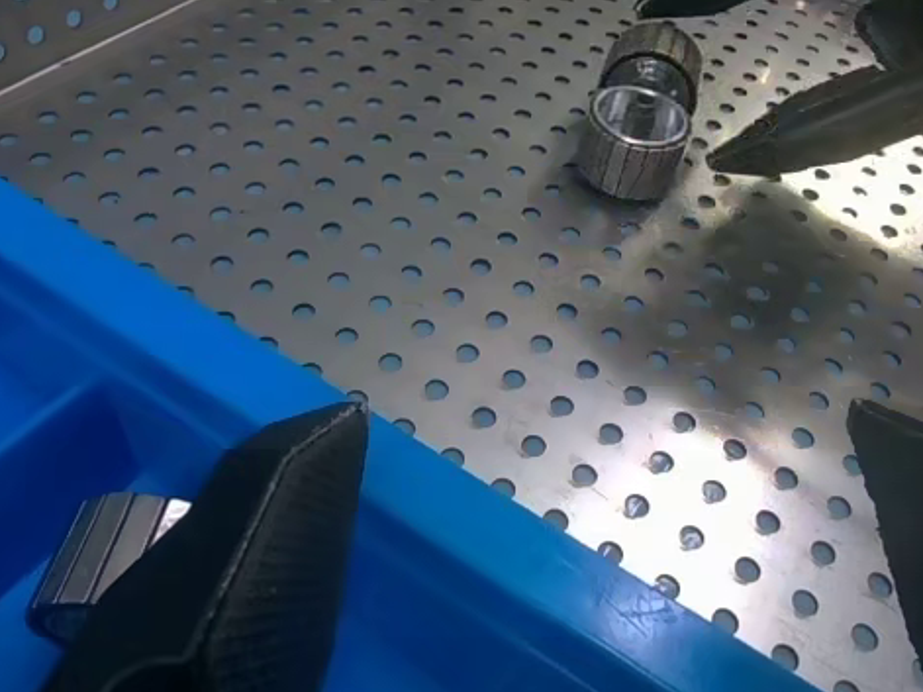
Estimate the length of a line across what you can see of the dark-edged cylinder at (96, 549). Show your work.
True span: about 2.7 cm
Opposite edges: (29, 624), (146, 495)
Span in the image = sqrt((146 - 29)^2 + (624 - 495)^2) = 174 px
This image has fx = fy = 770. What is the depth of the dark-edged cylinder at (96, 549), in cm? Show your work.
Depth = focal length * true span / span in the image = 770 * 2.7 / 174 = 11.9 cm
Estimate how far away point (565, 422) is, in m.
0.201
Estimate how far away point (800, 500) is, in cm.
19.6
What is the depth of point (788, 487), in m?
0.198
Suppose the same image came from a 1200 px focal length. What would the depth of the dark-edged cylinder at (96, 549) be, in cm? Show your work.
Depth = focal length * true span / span in the image = 1200 * 2.7 / 174 = 18.6 cm
